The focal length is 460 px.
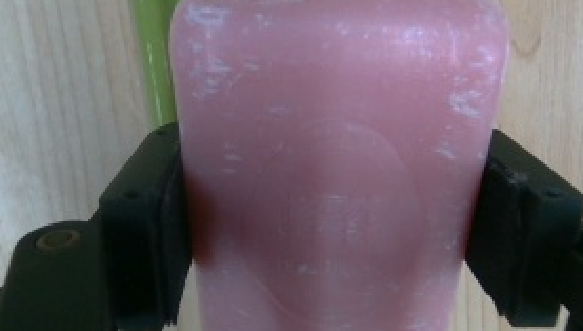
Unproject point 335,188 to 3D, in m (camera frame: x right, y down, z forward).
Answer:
(0.006, 0.003, 0.067)

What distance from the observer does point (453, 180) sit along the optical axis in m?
0.067

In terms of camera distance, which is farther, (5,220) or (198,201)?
(5,220)

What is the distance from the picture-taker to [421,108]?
0.201 feet

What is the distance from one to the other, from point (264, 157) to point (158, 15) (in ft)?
0.215

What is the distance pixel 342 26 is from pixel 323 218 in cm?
2.8

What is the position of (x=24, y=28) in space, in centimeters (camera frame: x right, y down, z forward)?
(-8.4, -4.3, 14.1)

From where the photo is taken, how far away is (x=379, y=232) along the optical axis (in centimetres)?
7.0

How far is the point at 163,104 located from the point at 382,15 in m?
0.072

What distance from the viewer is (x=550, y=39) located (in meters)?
0.158

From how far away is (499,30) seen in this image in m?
0.059

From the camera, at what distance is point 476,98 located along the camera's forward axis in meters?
0.061

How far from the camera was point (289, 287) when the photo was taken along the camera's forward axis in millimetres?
75

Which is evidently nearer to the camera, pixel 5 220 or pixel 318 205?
pixel 318 205

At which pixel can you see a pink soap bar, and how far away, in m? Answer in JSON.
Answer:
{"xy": [335, 171], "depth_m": 0.065}

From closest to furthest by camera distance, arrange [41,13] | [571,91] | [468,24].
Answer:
[468,24] < [41,13] < [571,91]

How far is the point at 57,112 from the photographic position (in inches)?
5.88

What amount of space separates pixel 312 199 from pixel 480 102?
2.7cm
